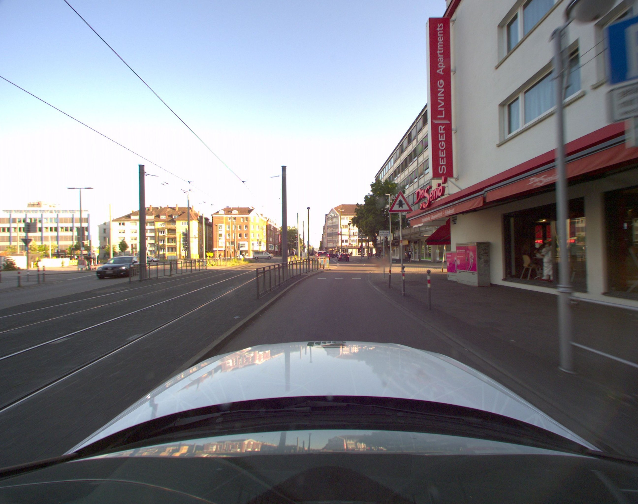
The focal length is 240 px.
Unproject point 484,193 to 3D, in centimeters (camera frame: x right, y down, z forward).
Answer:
(389, -136, 578)

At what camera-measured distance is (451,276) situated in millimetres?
11541

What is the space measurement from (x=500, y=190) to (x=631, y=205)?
1296 centimetres

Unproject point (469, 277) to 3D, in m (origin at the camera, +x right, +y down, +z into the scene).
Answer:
(5.98, 1.10, 9.81)

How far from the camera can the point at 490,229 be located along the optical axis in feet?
30.2

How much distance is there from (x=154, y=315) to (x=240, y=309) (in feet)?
6.47

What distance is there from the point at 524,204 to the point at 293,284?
29.6ft

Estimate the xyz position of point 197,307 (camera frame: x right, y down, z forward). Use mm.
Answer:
(-3497, 1558, 6611)

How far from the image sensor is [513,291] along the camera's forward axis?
7974mm

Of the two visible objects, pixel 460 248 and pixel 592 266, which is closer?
pixel 592 266

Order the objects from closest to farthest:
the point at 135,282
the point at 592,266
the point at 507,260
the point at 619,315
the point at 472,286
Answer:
the point at 619,315 < the point at 592,266 < the point at 507,260 < the point at 472,286 < the point at 135,282

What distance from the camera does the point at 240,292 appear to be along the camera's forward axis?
902cm

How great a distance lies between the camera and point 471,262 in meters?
9.64

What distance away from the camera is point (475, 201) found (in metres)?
6.13

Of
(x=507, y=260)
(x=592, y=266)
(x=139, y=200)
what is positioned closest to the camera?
(x=592, y=266)

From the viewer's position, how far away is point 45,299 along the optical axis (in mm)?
8586

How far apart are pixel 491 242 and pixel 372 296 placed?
204 inches

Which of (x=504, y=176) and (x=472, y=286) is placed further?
(x=472, y=286)

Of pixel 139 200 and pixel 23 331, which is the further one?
pixel 139 200

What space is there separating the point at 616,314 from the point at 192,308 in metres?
9.81

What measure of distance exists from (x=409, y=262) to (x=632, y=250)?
2640 centimetres

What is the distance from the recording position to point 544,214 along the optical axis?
9847 mm

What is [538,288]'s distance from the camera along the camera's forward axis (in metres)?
7.26
